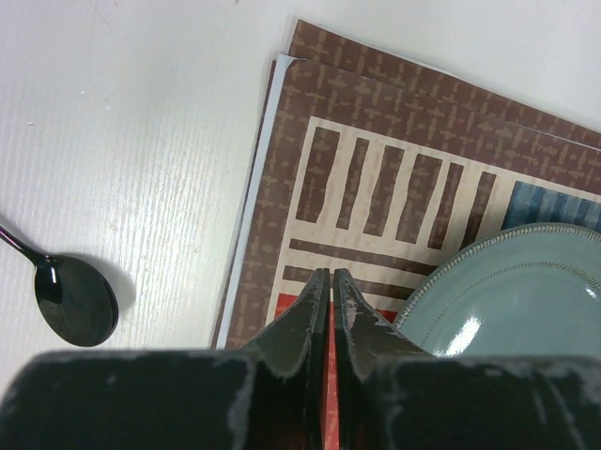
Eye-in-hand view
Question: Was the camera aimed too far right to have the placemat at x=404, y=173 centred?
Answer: No

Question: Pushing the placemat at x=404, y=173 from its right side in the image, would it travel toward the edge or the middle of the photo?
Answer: The middle

